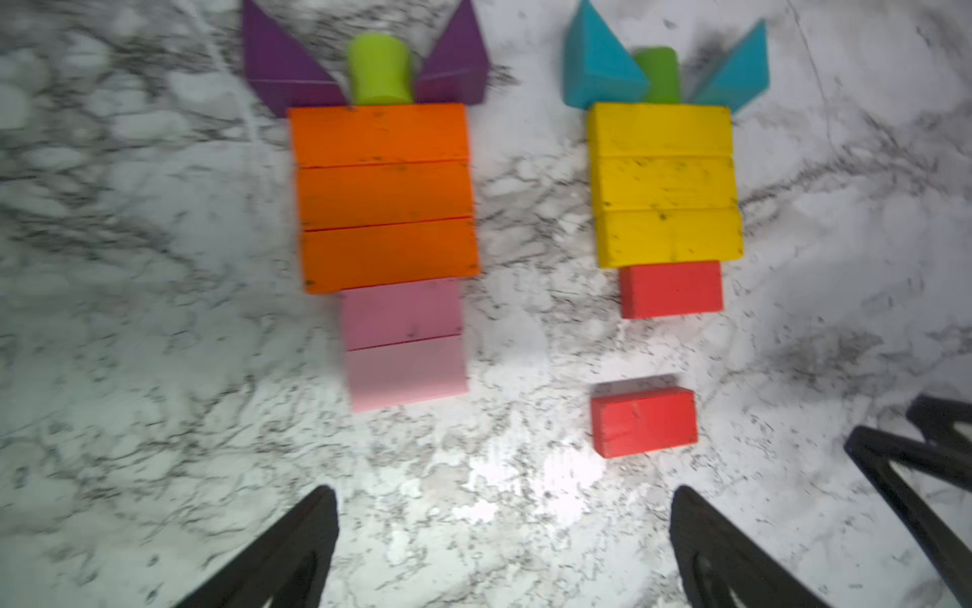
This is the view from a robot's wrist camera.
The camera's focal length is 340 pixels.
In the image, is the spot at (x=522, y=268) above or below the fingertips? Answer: above
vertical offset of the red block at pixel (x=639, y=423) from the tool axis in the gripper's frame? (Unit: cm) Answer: down by 5.3 centimeters
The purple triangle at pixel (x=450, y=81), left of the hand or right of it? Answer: left
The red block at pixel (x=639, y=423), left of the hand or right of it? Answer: right
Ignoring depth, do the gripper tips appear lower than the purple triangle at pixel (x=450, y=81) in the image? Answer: yes
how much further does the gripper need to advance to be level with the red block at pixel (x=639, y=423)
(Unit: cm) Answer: 8.3 centimeters
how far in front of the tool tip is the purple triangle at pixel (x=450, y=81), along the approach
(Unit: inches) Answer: 5.4 inches
